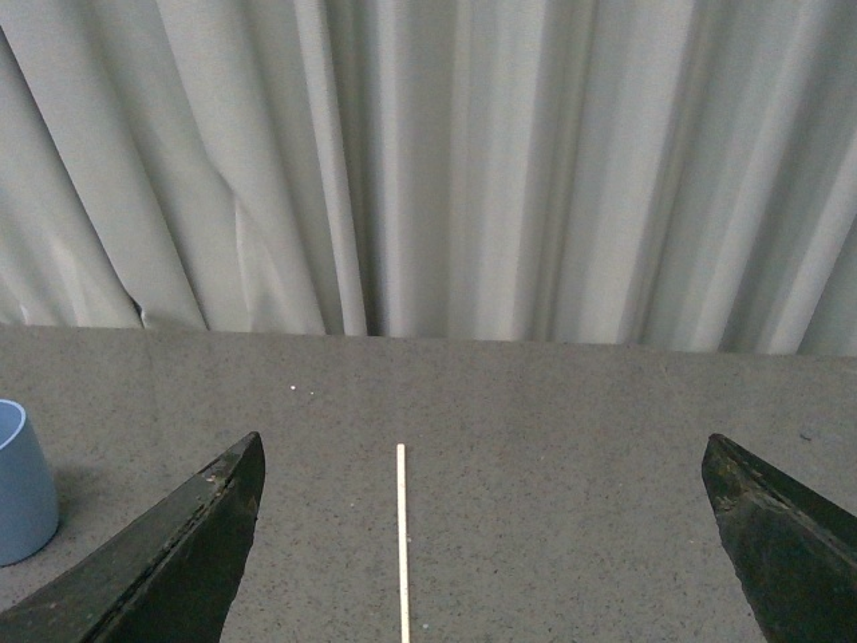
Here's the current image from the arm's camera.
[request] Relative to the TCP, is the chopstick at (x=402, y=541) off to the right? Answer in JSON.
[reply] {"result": false}
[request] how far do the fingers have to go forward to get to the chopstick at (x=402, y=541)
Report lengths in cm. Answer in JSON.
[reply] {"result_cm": 19.7}
